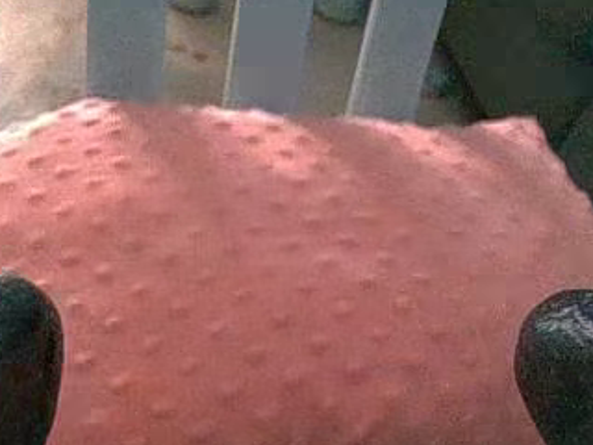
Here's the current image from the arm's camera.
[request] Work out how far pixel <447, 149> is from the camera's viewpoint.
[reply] 43.2 cm
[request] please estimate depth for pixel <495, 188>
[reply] 41.3 cm
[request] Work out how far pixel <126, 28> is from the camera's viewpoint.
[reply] 41.6 cm
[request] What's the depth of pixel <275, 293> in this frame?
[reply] 31.6 cm
